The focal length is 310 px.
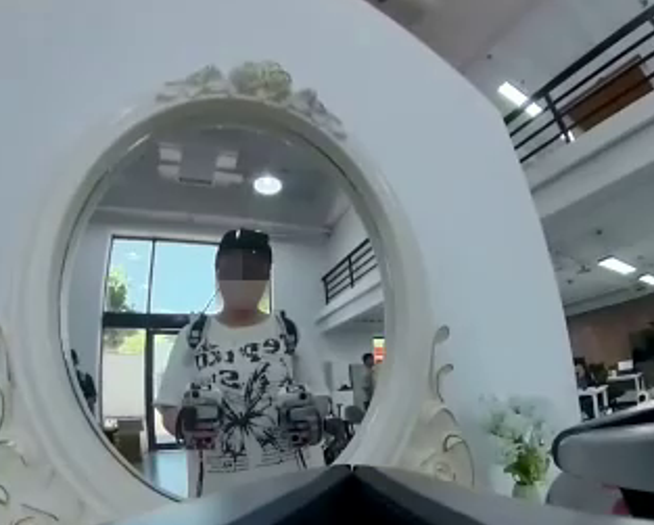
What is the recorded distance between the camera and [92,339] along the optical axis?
1.030 ft

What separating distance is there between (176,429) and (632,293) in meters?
6.525

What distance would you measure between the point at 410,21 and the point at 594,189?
11.172 ft

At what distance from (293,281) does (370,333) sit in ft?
0.465

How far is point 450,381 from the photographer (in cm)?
45.4

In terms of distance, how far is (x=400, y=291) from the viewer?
1.567ft

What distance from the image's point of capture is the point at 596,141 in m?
2.010

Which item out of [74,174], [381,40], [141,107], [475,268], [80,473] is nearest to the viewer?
[80,473]

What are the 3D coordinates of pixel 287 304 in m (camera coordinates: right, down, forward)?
(-0.057, 0.059, 0.444)

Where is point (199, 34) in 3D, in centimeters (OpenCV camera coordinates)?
(-23.9, -43.2, 52.7)

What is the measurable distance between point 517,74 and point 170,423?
547.7 centimetres

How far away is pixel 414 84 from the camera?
0.804m

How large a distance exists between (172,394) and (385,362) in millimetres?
297

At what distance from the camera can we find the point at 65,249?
0.314 meters

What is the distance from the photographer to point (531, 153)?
2794mm

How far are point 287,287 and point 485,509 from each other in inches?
16.06

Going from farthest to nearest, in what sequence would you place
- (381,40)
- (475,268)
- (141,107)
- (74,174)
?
1. (381,40)
2. (475,268)
3. (141,107)
4. (74,174)

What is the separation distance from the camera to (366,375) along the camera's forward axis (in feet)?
1.445

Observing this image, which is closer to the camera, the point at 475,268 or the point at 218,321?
the point at 218,321

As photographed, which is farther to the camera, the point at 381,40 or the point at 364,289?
the point at 381,40

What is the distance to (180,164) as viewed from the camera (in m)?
0.450

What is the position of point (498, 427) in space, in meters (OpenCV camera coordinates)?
(0.264, 0.249, 0.401)

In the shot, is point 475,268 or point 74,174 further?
point 475,268
